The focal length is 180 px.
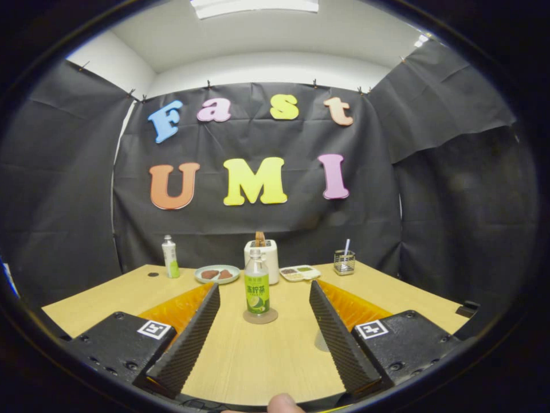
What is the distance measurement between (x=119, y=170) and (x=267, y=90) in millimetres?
1163

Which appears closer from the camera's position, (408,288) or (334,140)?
(408,288)

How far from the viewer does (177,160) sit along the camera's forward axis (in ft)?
3.089

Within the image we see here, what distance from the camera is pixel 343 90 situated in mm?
1086

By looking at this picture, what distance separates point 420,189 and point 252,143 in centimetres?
101.8

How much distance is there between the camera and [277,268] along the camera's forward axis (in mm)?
657

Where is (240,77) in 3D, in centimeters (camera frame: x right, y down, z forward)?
(-24.4, -111.7, 102.7)

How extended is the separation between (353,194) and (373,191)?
146 mm

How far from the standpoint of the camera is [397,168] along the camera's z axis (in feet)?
3.200

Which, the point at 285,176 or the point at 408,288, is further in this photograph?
the point at 285,176

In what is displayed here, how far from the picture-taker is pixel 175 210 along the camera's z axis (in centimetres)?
91.1

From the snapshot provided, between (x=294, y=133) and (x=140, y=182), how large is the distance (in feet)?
3.264

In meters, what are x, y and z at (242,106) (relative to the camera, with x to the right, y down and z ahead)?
(-0.203, -0.732, 1.005)

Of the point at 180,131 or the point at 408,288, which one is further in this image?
the point at 180,131

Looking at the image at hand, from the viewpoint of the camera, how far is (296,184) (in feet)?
3.264

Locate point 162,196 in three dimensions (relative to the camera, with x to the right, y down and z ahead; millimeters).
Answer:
(-637, -69, 908)

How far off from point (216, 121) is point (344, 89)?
3.365 feet

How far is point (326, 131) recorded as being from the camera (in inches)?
40.82

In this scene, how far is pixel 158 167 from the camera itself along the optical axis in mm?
919

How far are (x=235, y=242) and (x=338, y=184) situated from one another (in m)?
0.677

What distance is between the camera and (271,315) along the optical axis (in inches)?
15.43
